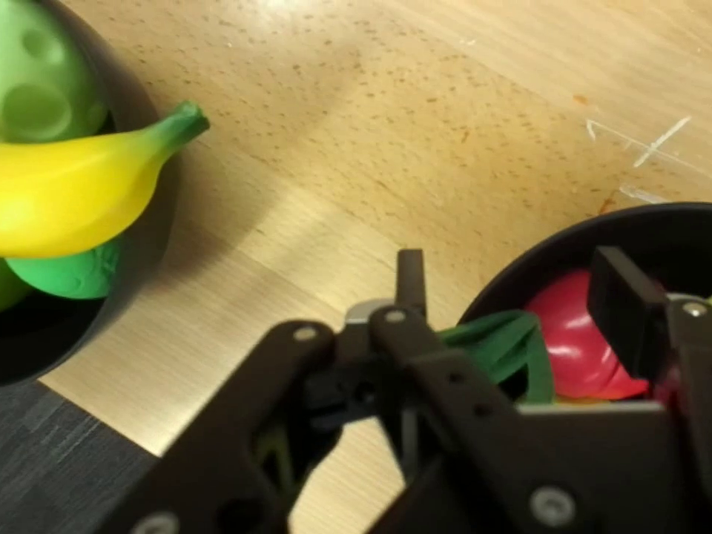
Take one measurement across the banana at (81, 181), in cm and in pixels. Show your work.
Physical span ~ 3.6 cm
Edge pixels: (75, 139), (91, 248)
Span in pixels = sqrt((91 - 75)**2 + (248 - 139)**2) = 110 px
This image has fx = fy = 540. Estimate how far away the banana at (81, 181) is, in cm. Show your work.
Depth = focal length * physical span / span in pixels = 540 * 3.6 / 110 = 17.7 cm
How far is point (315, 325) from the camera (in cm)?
11.8
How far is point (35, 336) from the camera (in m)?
0.26
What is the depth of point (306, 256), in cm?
25.4
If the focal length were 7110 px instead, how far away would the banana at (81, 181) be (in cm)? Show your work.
Depth = focal length * physical span / span in pixels = 7110 * 3.6 / 110 = 232.7 cm
